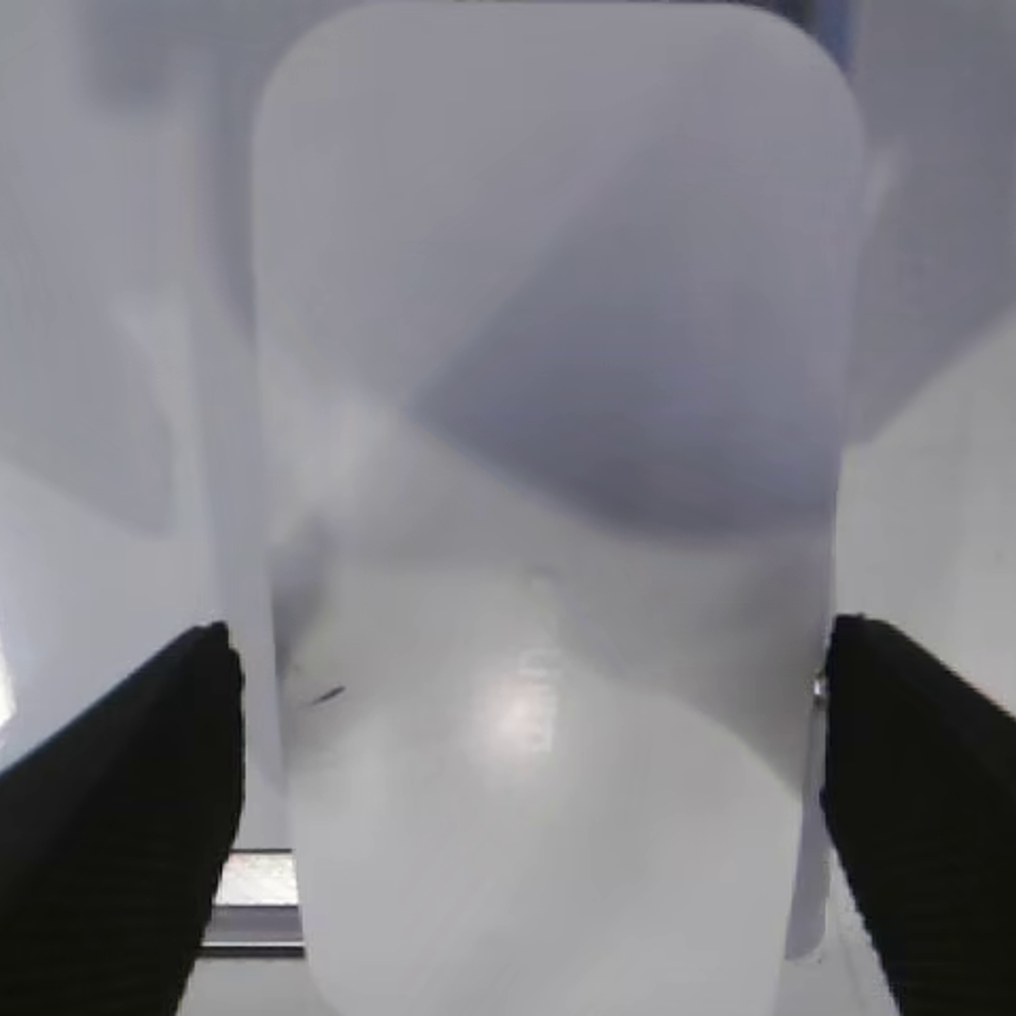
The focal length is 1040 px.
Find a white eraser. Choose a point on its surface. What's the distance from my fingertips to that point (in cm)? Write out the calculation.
Where the fingertips would meet: at (528, 687), depth ≈ 12.1 cm
White eraser: at (557, 530), depth ≈ 11.1 cm
Forward = object depth - fingertip depth = 11.1 - 12.1 = -1.0 cm
Right of the fingertips ≈ 0.3 cm
Down from the fingertips ≈ -1.9 cm
Distance = √(forward² + right² + down²) = √((-1.0)² + 0.3² + (-1.9)²) = 2.2 cm
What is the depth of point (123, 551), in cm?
15.8
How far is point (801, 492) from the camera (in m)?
0.11
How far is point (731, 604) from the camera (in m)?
0.11
